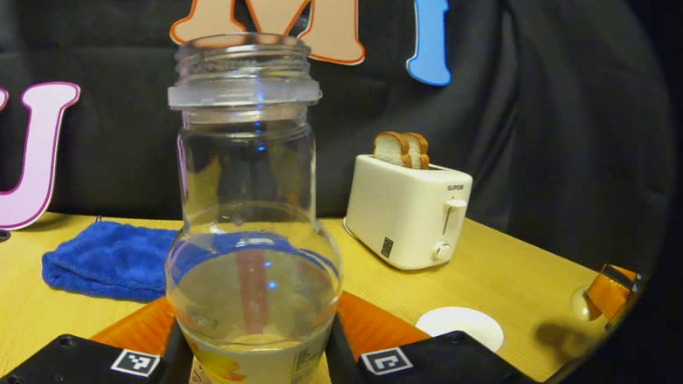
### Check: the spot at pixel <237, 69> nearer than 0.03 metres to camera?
nope

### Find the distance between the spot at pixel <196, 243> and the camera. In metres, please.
around 0.076 metres

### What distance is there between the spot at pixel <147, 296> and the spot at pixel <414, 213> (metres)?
around 0.374 metres

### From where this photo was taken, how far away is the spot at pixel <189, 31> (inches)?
around 12.5 inches

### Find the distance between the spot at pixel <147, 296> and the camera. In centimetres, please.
around 23.8 centimetres

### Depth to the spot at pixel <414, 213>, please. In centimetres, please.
around 41.2 centimetres

